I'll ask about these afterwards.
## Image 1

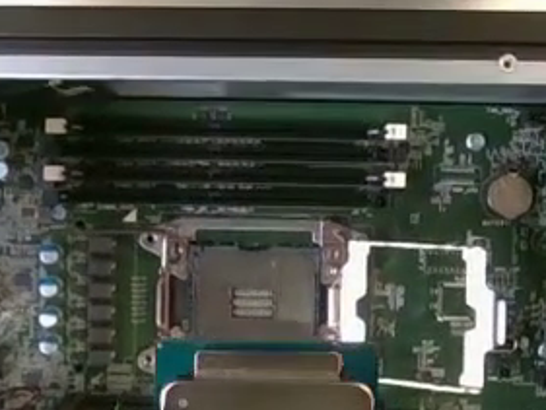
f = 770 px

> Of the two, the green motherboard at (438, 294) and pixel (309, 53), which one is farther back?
I think the green motherboard at (438, 294).
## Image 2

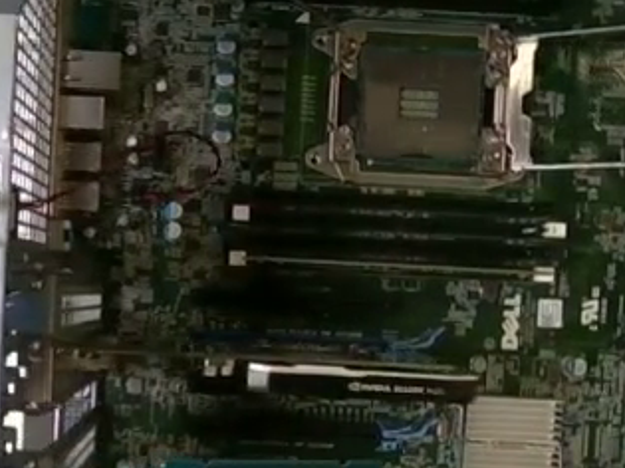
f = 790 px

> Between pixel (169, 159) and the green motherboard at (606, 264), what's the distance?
Roughly 21 cm.
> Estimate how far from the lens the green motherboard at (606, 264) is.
It's roughly 39 cm from the lens.
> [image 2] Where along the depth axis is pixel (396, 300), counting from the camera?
Its depth is about 38 cm.
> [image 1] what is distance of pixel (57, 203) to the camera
Roughly 34 cm from the viewpoint.
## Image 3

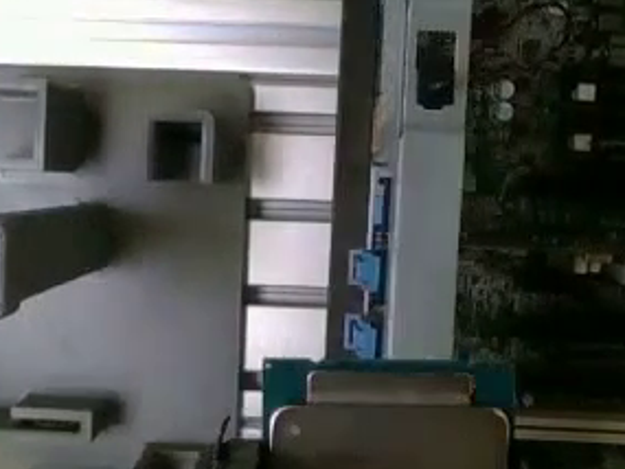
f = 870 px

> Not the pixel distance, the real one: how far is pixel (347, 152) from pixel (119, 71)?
Looks like 11 cm.
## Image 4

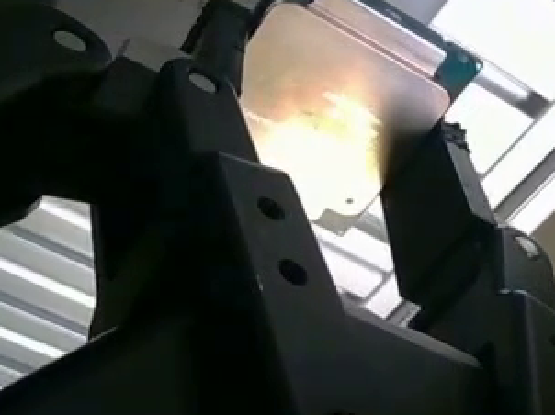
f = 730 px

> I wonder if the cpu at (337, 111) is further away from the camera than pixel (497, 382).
Yes.
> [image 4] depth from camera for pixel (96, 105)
It's roughly 11 cm from the lens.
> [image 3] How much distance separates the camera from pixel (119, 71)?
Roughly 39 cm from the viewpoint.
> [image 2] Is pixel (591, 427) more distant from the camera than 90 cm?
No.
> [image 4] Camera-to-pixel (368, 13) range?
It's about 13 cm away.
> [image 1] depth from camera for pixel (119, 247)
That's 35 cm.
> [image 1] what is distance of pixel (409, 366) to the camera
Estimated at 36 cm.
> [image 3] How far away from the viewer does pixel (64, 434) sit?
38 cm.
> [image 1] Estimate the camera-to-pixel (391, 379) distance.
It's roughly 36 cm from the lens.
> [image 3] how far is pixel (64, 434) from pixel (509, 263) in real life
Roughly 21 cm.
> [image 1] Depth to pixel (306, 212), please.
Looks like 35 cm.
